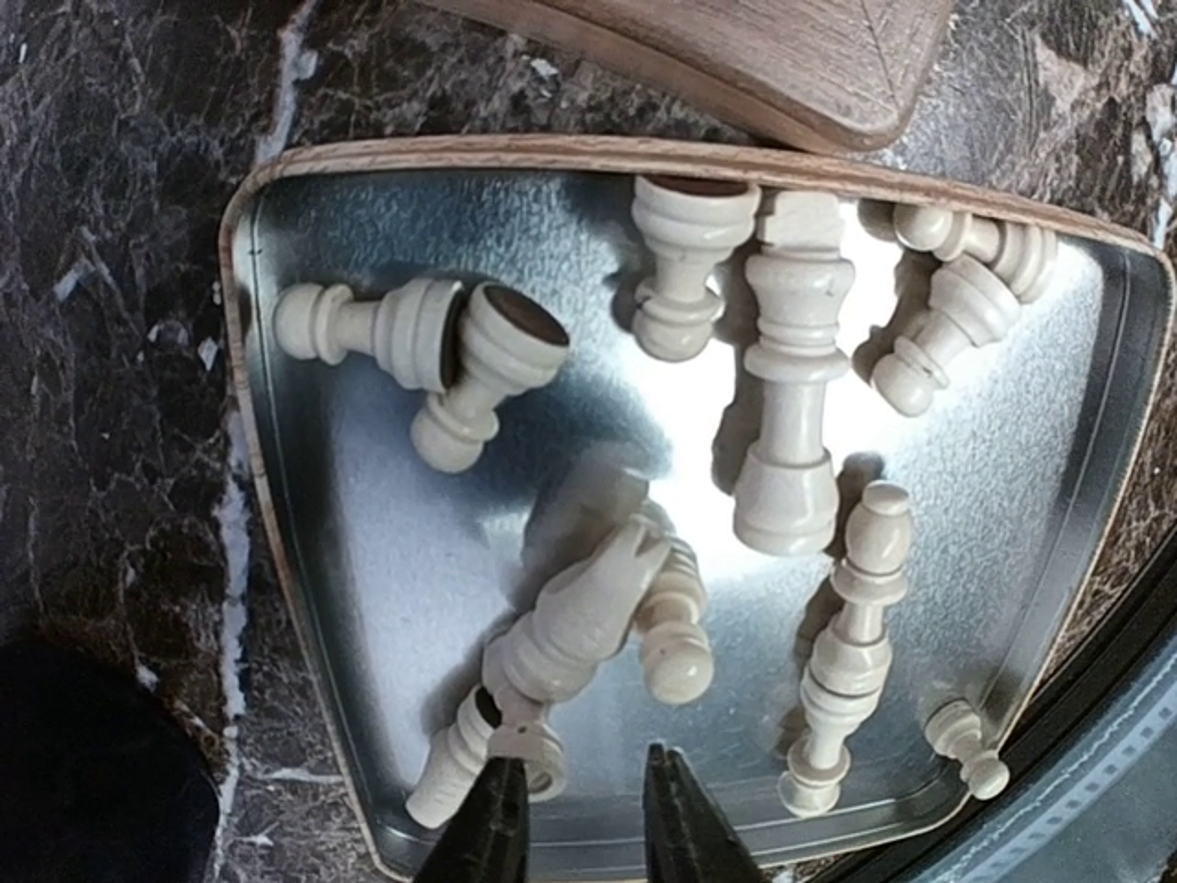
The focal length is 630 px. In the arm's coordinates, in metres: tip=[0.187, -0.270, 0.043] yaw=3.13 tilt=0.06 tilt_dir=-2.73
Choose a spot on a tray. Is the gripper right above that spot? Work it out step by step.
Tray: at (398, 556)
Spot straight below the gripper: (581, 710)
Gap right in the image ≈ -0.032 m
Gap up in the image ≈ 0.026 m
Image right, in the arm's axes = (cos(yaw), sin(yaw)) = (cos(3.13), sin(3.13)) = (-1.000, 0.012)
Image up, in the arm's axes = (-sin(yaw), cos(yaw)) = (-0.012, -1.000)
Move = gap right × image right + gap up × image up = -0.032 × (-1.000, 0.012) + 0.026 × (-0.012, -1.000) = (0.032, -0.026) m
Target = tip + move = (0.187, -0.270) + (0.032, -0.026) = (0.219, -0.296) m
Length of the move = √(0.032² + (-0.026)²) = 0.041 m
Lined up (within 0.02 m)? 0.041 ≥ 0.02, so no
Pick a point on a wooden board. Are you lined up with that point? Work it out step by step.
Wooden board: at (815, 74)
Spot straight below the gripper: (581, 710)
Gap right in the image ≈ 0.028 m
Gap up in the image ≈ 0.100 m
Image right, in the arm's axes = (cos(yaw), sin(yaw)) = (cos(3.13), sin(3.13)) = (-1.000, 0.012)
Image up, in the arm's axes = (-sin(yaw), cos(yaw)) = (-0.012, -1.000)
Move = gap right × image right + gap up × image up = 0.028 × (-1.000, 0.012) + 0.100 × (-0.012, -1.000) = (-0.029, -0.100) m
Target = tip + move = (0.187, -0.270) + (-0.029, -0.100) = (0.158, -0.370) m
Length of the move = √((-0.029)² + (-0.100)²) = 0.104 m
Lined up (within 0.02 m)? 0.104 ≥ 0.02, so no
